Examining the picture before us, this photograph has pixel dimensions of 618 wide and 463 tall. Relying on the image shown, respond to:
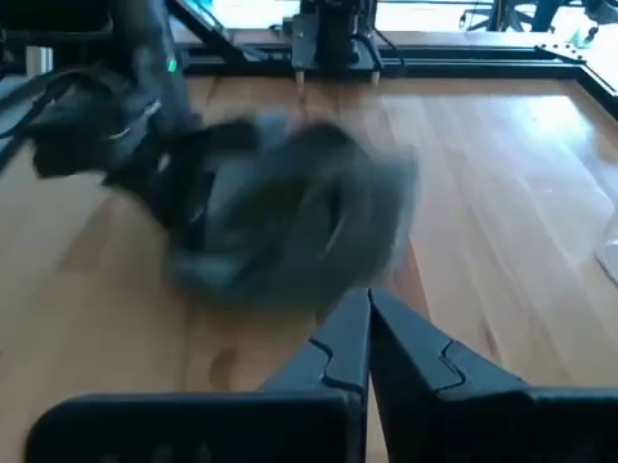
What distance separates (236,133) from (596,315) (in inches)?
12.08

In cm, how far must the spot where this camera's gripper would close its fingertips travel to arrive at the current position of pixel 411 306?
22.8

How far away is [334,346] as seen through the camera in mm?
71

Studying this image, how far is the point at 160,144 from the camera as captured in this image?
27.2cm

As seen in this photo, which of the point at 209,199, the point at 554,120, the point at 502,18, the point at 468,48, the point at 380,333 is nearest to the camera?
the point at 380,333

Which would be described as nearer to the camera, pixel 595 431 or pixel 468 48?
pixel 595 431

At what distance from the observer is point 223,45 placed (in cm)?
58.6

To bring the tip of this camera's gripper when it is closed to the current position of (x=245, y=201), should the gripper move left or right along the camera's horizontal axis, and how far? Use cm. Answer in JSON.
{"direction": "left", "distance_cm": 5.9}

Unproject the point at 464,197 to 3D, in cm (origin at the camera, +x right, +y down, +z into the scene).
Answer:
(15.8, -3.5, 41.6)

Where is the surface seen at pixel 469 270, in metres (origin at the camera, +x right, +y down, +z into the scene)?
(0.137, 0.034, 0.349)

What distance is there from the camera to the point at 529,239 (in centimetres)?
37.5

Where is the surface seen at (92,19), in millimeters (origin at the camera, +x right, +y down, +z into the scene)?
(-126, -123, 249)

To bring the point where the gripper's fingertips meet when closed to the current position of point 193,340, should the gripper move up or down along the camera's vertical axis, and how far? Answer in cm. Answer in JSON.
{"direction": "down", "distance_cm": 5.9}

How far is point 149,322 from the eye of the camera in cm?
31.4

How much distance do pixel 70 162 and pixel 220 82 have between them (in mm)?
387

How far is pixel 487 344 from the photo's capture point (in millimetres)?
299

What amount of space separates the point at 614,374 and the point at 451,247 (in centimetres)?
15.2

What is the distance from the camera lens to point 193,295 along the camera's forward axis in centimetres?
33.0

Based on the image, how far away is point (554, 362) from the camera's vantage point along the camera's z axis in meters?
0.289

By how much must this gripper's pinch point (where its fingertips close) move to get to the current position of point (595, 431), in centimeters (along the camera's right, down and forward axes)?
(0.7, -0.2, -7.4)

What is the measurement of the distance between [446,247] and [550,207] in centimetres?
13.1

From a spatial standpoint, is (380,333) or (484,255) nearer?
(380,333)

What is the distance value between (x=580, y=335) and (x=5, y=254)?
0.467m

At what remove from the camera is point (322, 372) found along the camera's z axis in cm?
6.3

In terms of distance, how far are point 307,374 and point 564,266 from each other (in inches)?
14.36

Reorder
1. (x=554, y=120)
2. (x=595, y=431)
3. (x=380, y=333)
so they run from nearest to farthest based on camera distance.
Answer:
(x=595, y=431)
(x=380, y=333)
(x=554, y=120)

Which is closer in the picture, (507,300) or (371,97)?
(507,300)
